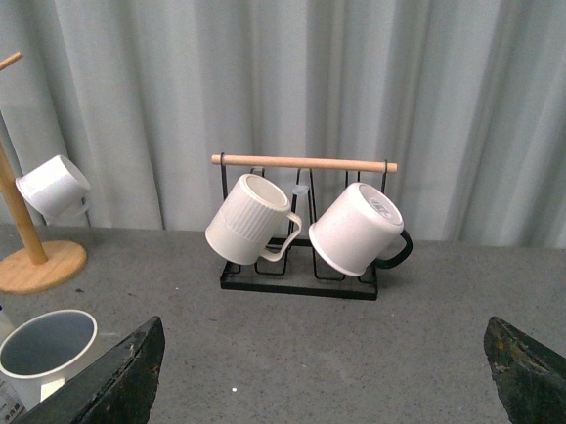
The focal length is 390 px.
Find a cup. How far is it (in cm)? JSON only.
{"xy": [250, 215], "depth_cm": 47.7}
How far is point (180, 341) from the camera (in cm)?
47.6
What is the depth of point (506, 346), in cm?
9.0
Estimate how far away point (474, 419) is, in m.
0.383
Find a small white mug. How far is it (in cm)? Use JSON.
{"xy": [57, 344], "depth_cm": 37.4}
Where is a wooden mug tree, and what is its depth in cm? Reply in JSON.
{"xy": [42, 266], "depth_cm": 59.6}
